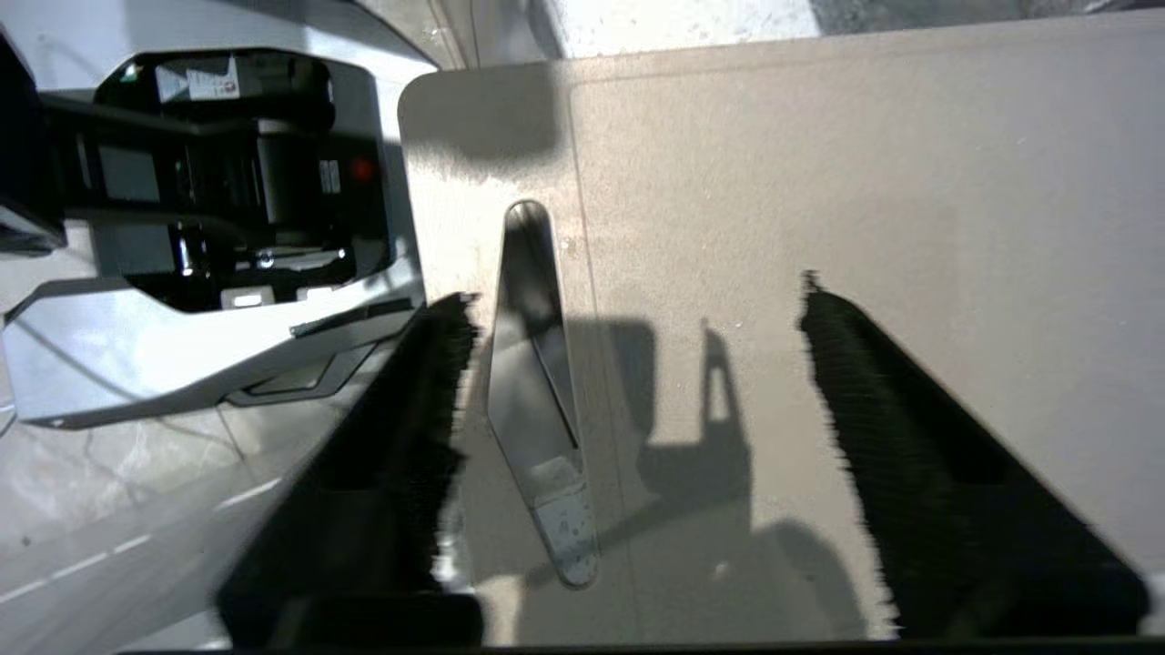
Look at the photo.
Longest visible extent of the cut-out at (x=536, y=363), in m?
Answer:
Approximately 0.133 m
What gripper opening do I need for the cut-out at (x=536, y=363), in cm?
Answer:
Approximately 3.2 cm
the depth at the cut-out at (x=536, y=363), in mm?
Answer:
Approximately 225 mm
